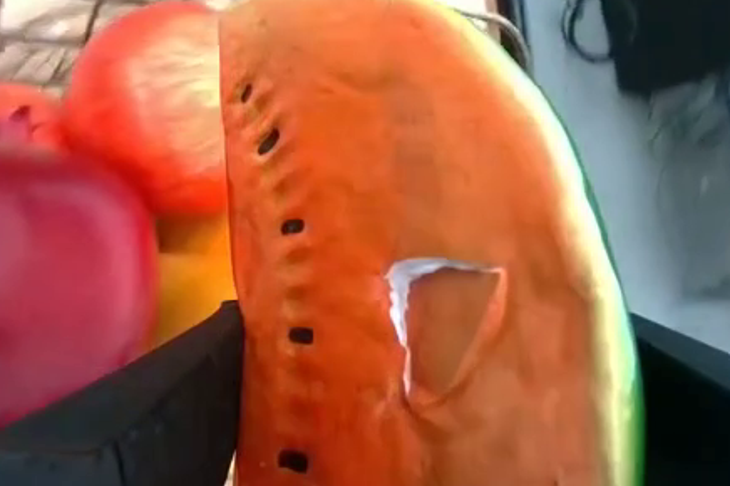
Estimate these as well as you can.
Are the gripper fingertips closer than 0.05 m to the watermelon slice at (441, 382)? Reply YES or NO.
YES
